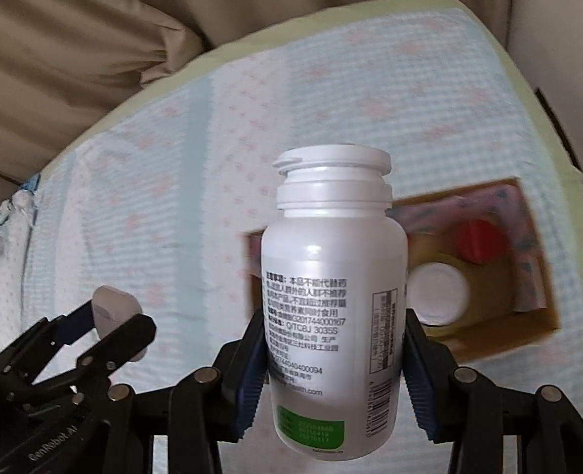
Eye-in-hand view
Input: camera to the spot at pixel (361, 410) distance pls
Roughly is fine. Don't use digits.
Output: eighty-two millimetres
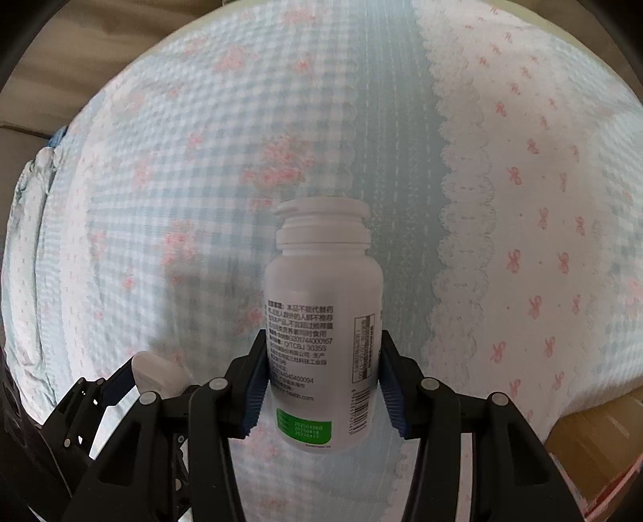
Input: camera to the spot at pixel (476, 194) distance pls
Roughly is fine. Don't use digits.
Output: one hundred twenty-three millimetres
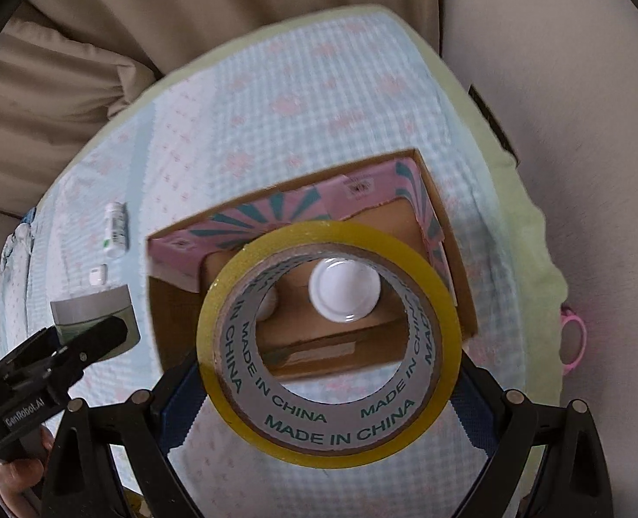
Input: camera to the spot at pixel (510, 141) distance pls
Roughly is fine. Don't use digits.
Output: four hundred fourteen millimetres
